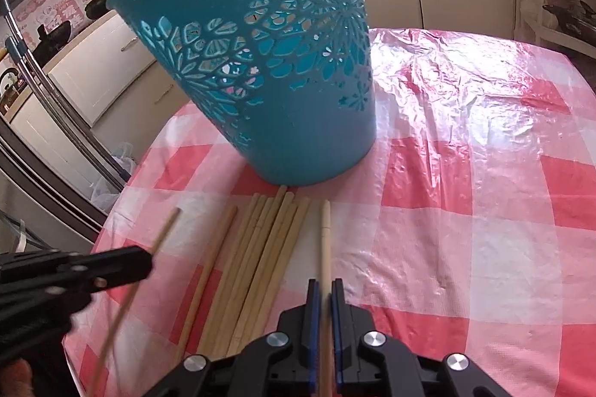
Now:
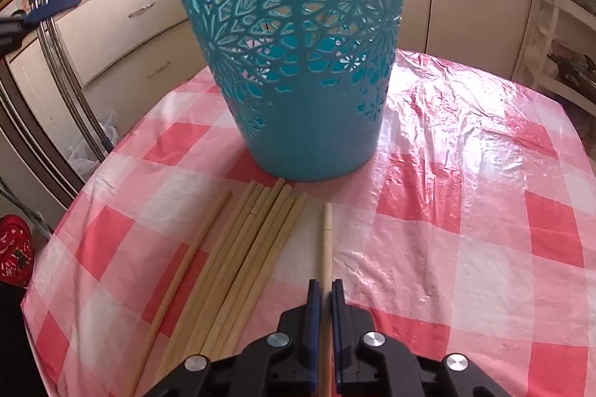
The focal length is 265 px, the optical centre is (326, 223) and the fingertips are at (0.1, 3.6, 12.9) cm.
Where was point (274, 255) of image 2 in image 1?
[282, 265]
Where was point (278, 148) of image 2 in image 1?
[269, 160]
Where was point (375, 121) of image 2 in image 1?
[364, 110]
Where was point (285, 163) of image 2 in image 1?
[283, 170]
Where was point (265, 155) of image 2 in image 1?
[262, 165]
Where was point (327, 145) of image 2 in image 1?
[316, 148]
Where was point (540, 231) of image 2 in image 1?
[561, 198]
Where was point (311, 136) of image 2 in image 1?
[297, 142]
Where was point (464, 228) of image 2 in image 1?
[477, 208]
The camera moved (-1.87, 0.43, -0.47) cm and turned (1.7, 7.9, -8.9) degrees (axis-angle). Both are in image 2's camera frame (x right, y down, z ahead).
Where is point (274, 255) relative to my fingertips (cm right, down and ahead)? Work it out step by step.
In image 1: (282, 265)
Lens distortion: small
Corrected for the turn = (282, 265) rotated by (-1.7, -7.9, 8.9) degrees = (236, 264)
Disparity in x = 236 - 274 = -38 px
Pixels from centre = 236 - 326 = -90 px
Depth = (focal length × move right - pixels from centre × move ahead) / disparity = (265 × (-1.87) - (-90) × (-0.47)) / (-38) = (-495.55 - 42.3) / (-38) = -537.85 / (-38) = 14.2 cm
Right of the camera = (x - centre x) × depth / focal length = (274 - 326) × 14.2 / 265 = -2.8 cm
Down from the camera = (y - centre y) × depth / focal length = (255 - 223) × 14.2 / 265 = 1.7 cm
Offset = (right, down, depth) - fingertips = (-2.8, 1.7, 14.2) - (0.1, 3.6, 12.9) = (-2.9, -1.9, 1.3) cm
Would the fingertips close on that exact spot? no
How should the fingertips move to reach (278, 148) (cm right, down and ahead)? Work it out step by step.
In image 1: (269, 160)
Lens distortion: small
Corrected for the turn = (269, 160) rotated by (-1.7, -7.9, 8.9) degrees = (240, 155)
Disparity in x = 240 - 278 = -38 px
Pixels from centre = 240 - 326 = -86 px
Depth = (focal length × move right - pixels from centre × move ahead) / disparity = (265 × (-1.87) - (-86) × (-0.47)) / (-38) = (-495.55 - 40.42) / (-38) = -535.97 / (-38) = 14.1 cm
Right of the camera ≈ -2.7 cm
Down from the camera ≈ -4.2 cm
Offset = (right, down, depth) - fingertips = (-2.7, -4.2, 14.1) - (0.1, 3.6, 12.9) = (-2.8, -7.8, 1.2) cm
Would the fingertips close on that exact spot? no
